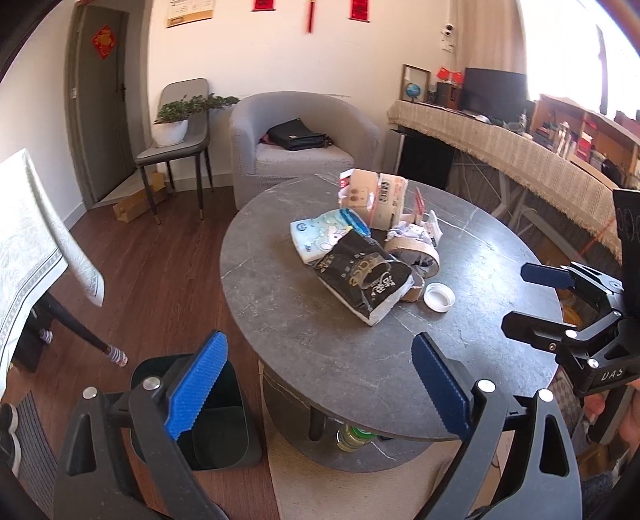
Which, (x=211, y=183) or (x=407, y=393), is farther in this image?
(x=211, y=183)

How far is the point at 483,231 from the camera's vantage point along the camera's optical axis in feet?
1.131

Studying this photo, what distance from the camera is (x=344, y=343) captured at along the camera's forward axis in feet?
0.593

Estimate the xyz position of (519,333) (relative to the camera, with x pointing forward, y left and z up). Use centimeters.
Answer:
(10.6, -12.1, -4.1)

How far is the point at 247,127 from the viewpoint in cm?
90.0

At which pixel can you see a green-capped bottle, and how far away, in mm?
(351,435), 334 mm

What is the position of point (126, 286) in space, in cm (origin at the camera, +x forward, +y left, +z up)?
(85.3, 86.1, -9.5)

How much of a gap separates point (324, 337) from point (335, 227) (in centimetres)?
12.8

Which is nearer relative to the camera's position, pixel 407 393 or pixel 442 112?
pixel 407 393

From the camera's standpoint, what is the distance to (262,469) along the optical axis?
44.3cm

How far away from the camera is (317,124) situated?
1.304 metres

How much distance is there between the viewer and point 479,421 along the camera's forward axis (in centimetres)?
4.8

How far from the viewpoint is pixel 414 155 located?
1.456m

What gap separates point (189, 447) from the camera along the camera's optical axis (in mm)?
431

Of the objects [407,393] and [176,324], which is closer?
[407,393]

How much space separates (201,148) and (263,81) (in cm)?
64.1

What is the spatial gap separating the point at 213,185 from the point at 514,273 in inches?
70.85

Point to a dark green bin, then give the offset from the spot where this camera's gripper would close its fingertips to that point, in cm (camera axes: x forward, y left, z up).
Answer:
(208, 416), offset (39.8, 29.8, -37.8)

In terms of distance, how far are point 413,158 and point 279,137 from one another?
900mm
